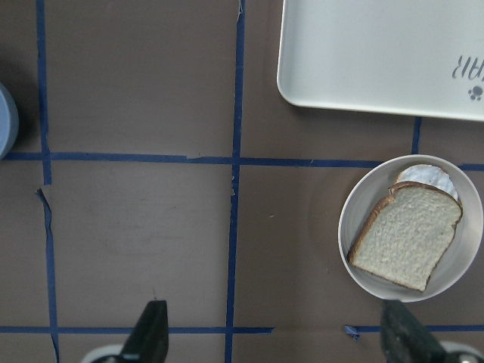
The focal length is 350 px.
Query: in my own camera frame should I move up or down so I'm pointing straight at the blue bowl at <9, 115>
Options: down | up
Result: up
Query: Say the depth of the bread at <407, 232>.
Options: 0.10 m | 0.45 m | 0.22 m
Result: 0.45 m
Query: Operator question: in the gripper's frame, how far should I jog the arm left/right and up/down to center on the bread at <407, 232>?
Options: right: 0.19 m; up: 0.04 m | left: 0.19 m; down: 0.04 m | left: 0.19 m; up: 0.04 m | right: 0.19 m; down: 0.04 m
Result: right: 0.19 m; down: 0.04 m
